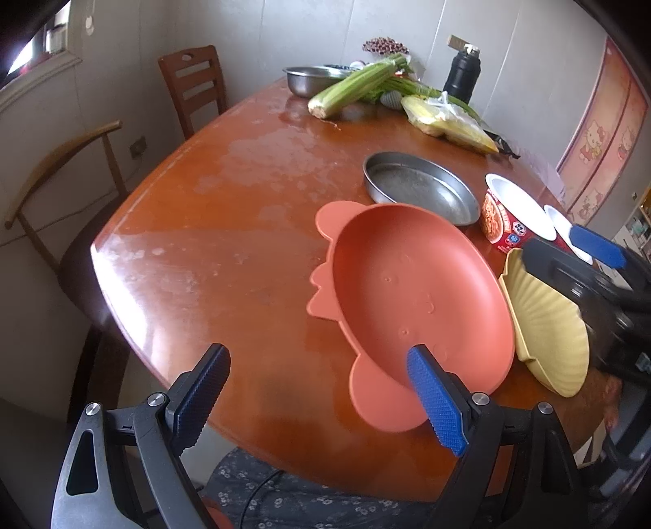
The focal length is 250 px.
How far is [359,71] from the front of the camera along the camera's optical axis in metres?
0.38

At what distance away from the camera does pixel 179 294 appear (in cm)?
15.2

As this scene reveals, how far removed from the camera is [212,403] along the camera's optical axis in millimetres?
86

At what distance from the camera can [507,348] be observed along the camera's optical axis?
0.421 feet

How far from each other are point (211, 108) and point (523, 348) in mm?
1449

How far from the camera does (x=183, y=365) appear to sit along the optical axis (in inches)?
4.95

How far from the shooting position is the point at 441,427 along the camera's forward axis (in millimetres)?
69

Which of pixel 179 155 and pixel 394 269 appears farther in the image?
pixel 179 155

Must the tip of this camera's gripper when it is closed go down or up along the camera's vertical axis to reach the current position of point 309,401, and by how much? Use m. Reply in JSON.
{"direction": "down", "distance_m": 0.033}

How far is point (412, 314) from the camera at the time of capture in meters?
0.16

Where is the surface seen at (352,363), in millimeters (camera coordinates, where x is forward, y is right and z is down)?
(143, 18, 50)

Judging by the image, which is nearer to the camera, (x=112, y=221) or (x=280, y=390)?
(x=280, y=390)

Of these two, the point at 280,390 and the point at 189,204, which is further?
the point at 189,204

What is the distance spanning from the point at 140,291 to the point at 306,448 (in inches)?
5.95

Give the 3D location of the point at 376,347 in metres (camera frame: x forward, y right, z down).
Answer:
(0.138, 0.032, 0.040)

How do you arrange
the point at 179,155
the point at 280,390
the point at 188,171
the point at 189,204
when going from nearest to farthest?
the point at 280,390, the point at 189,204, the point at 188,171, the point at 179,155

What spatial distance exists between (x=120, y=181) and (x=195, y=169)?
0.73 metres

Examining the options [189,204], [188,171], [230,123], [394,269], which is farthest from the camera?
[230,123]

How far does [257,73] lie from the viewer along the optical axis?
88.7cm

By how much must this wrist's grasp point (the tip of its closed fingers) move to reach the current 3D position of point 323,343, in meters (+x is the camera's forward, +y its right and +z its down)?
(0.017, 0.001, 0.004)

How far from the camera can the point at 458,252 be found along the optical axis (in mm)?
185

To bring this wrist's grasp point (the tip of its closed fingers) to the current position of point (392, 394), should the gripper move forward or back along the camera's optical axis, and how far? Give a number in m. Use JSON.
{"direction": "back", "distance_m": 0.024}

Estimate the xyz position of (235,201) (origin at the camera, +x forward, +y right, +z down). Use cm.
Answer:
(21.4, -7.9, -7.1)

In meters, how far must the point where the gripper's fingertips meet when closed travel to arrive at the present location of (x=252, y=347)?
0.04

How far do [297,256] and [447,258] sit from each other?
0.12 metres

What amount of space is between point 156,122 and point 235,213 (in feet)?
3.98

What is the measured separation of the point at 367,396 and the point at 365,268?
0.09 metres
